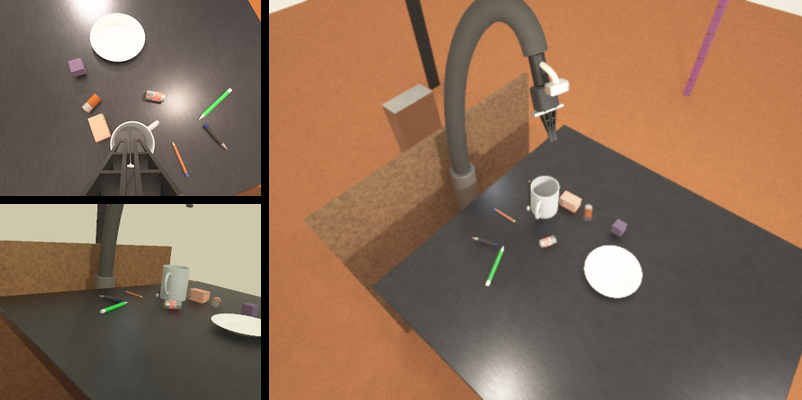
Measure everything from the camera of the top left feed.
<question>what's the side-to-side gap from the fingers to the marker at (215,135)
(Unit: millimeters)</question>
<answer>232 millimeters right, more or less.</answer>
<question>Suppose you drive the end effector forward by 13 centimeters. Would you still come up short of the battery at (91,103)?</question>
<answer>Yes.</answer>
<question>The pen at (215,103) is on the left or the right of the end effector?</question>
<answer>Right, no doubt.</answer>
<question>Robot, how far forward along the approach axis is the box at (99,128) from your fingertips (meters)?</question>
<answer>Around 0.252 meters forward.</answer>
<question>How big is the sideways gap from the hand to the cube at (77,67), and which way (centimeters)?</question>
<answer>14.3 centimeters left, more or less.</answer>
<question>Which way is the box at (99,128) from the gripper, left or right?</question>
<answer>I'm going with left.</answer>
